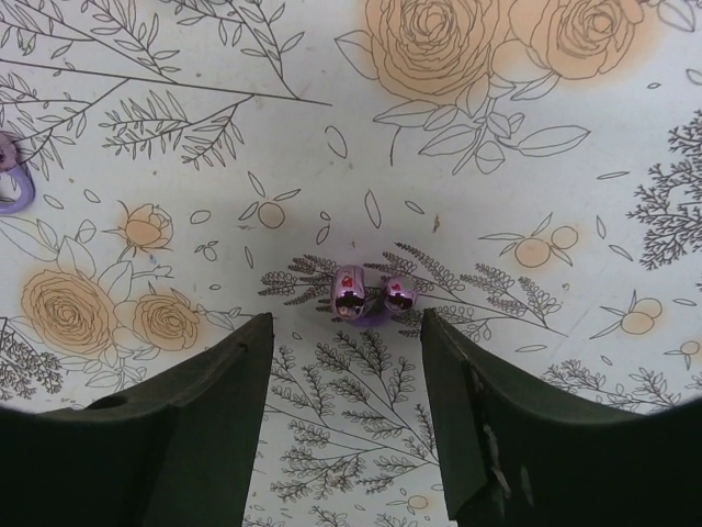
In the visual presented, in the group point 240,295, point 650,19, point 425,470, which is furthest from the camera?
point 425,470

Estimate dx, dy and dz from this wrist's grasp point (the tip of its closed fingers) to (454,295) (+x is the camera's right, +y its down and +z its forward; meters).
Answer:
(0.038, -0.009, 0.005)

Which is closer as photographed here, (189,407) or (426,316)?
(189,407)

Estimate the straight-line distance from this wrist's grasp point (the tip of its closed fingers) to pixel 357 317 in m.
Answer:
0.005

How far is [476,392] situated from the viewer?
0.087 meters

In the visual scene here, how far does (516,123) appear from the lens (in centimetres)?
12.9

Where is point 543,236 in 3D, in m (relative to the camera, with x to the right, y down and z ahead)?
(0.064, -0.010, 0.142)

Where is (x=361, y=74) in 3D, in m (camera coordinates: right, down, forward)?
(0.003, -0.058, 0.127)

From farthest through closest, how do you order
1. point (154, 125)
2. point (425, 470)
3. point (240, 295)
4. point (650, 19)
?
point (425, 470), point (240, 295), point (154, 125), point (650, 19)

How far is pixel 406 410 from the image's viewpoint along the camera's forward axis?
0.582 ft

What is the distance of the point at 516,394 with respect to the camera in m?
0.080

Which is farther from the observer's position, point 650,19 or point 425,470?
point 425,470

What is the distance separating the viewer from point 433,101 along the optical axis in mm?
129

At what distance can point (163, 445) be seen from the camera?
0.210 ft

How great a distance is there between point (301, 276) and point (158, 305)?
0.195 feet

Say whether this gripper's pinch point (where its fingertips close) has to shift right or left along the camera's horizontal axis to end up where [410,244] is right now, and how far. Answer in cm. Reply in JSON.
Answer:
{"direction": "right", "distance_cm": 2.2}

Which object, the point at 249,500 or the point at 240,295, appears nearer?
the point at 240,295

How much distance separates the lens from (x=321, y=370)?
17.3 cm

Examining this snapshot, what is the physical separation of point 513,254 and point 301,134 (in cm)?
8.1

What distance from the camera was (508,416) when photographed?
6.9 cm

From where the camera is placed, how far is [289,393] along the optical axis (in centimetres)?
18.0

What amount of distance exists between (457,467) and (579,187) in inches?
3.64

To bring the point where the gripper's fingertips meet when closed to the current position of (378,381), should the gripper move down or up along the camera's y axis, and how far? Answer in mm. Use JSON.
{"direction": "down", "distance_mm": 26}

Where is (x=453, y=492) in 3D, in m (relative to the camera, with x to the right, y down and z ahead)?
(0.025, 0.055, 0.105)

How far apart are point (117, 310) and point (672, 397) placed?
21.9cm

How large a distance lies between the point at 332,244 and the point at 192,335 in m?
0.070

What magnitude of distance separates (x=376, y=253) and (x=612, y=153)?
0.079m
